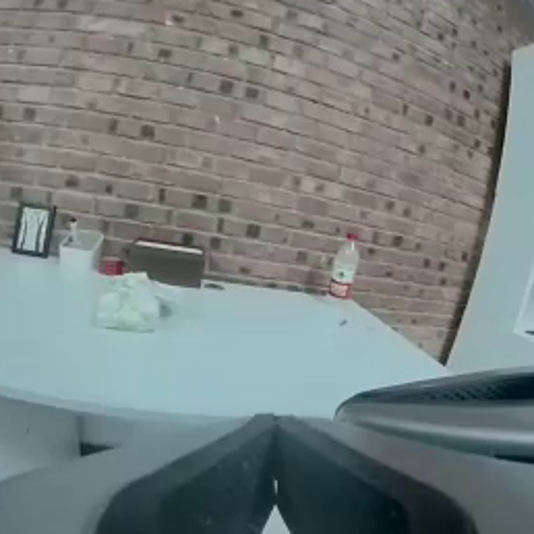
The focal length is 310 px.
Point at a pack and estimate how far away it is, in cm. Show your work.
Position in the image: (123, 305)
Edges: (98, 302), (160, 302)
Span in the image = 160 - 98 = 62 px
True span ≈ 10.6 cm
Depth = focal length × true span / span in the image = 310 × 10.6 / 62 = 53.0 cm
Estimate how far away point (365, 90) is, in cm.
95.0
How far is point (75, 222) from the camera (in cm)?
74.5
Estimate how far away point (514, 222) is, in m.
1.014
